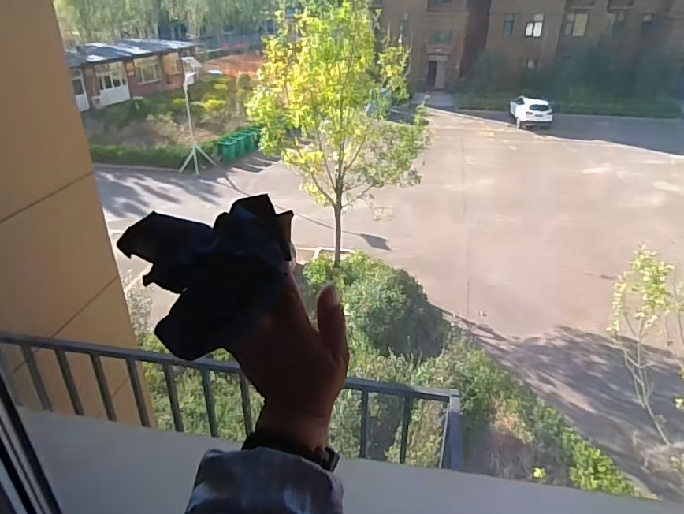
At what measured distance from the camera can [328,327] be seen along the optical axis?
39.3 cm

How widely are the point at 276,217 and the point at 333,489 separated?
0.204 m

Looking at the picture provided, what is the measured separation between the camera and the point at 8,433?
1.912ft

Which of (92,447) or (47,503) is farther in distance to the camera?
(92,447)

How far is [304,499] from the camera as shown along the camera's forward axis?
0.358 m

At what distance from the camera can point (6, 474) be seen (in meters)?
0.589

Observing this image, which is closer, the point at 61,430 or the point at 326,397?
the point at 326,397

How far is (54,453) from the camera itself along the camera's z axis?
80.1 centimetres

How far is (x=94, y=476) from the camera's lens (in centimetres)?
85.9

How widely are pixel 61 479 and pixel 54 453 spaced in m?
0.049

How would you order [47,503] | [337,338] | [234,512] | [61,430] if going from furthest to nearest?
[61,430]
[47,503]
[337,338]
[234,512]

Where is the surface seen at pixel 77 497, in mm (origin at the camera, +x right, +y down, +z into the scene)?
(-441, 400, 829)

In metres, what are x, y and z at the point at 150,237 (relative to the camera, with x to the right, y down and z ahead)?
(-0.148, -0.015, 0.385)

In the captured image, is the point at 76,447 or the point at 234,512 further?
the point at 76,447

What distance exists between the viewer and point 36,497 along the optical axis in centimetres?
63.8

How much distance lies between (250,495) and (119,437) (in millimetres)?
672

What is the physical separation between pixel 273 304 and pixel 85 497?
0.711 meters

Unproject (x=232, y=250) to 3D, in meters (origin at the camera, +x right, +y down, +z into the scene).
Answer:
(-0.071, -0.004, 0.324)

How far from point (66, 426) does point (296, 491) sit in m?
0.648

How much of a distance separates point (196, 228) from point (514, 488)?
76.1 centimetres

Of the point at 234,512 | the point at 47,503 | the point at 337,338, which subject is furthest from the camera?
the point at 47,503

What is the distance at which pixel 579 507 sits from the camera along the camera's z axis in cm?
81.6

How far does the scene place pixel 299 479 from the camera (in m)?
0.360
